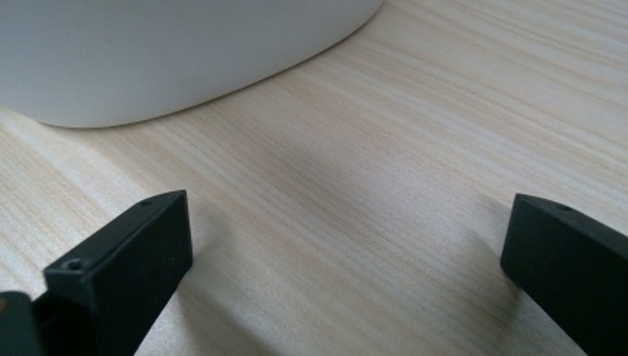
Need the farther of the spot at pixel column 160, row 281 and the spot at pixel column 533, row 163 from the camera. Answer: The spot at pixel column 533, row 163.
the camera and the spot at pixel column 92, row 211 less than 68 millimeters apart? Answer: No.
Give me the range from the camera to the spot at pixel column 498, row 190. Answer: Approximately 111 millimeters.
How far is the spot at pixel column 24, row 215 from me, looking through this camera? Answer: Approximately 109 millimeters.
Where along the depth axis is the spot at pixel column 492, row 238, counting from the camera? Answer: Approximately 104 millimeters.
